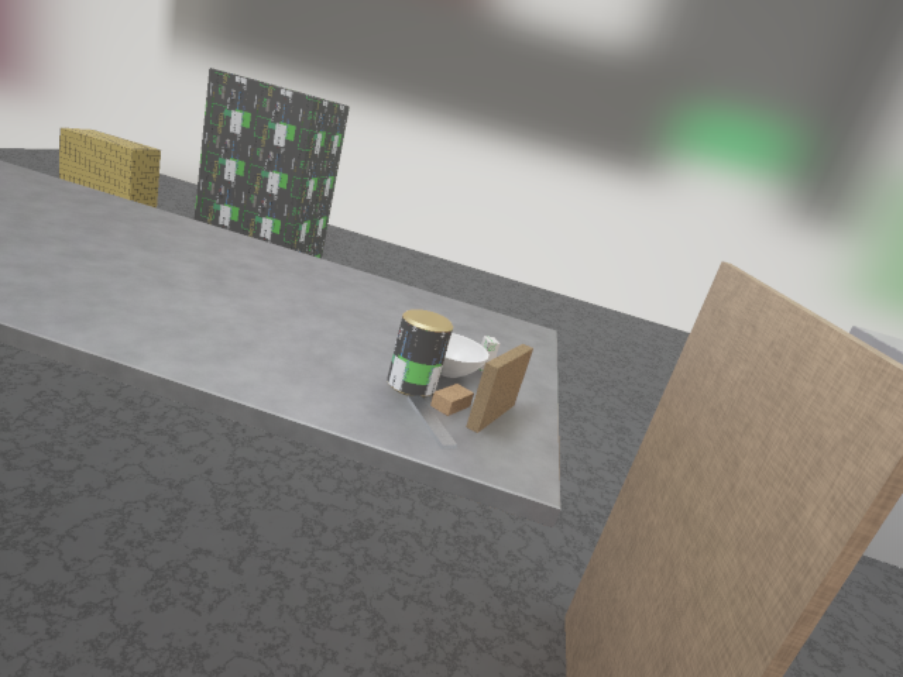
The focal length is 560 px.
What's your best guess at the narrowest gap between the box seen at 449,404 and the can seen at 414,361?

1.6 cm

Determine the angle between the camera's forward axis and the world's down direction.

70°

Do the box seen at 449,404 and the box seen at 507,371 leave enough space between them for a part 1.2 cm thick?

Yes

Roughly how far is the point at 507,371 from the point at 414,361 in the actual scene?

12.9 cm

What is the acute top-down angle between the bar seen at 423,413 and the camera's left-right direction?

65°

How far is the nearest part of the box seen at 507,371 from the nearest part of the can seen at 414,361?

7.6 cm

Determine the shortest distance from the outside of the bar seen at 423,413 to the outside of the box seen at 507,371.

3.8 cm

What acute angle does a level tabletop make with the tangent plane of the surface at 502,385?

90°

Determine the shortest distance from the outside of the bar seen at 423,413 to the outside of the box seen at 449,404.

0.9 cm

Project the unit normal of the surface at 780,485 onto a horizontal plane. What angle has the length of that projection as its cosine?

0°

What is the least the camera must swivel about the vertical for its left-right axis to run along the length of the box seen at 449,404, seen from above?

53°

